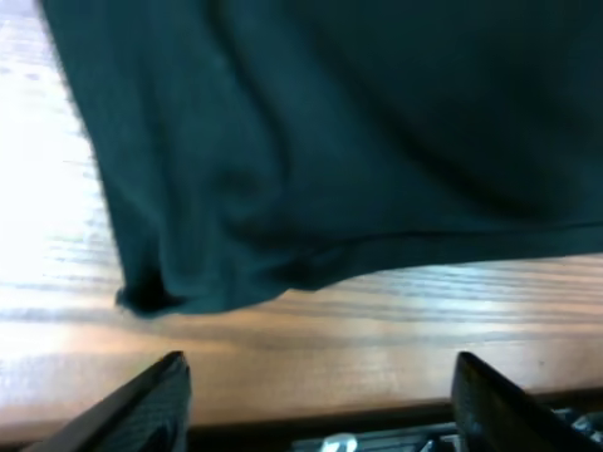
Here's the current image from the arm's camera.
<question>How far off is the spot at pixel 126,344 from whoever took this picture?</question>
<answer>0.231 m</answer>
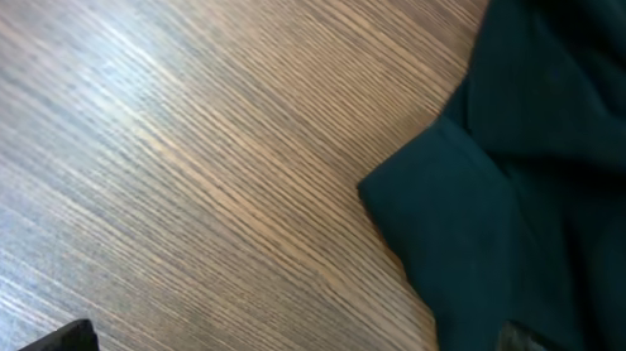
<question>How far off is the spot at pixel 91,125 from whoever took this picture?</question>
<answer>0.172 m</answer>
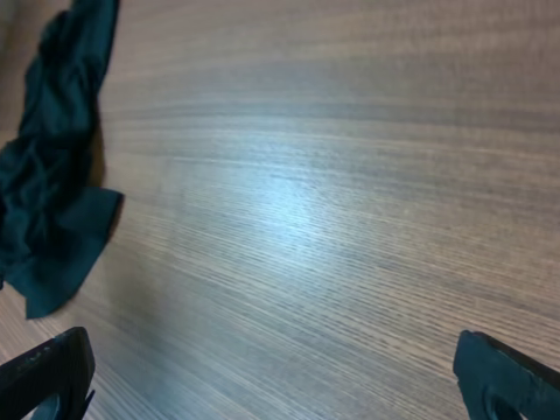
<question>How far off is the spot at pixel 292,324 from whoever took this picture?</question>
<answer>0.278 m</answer>
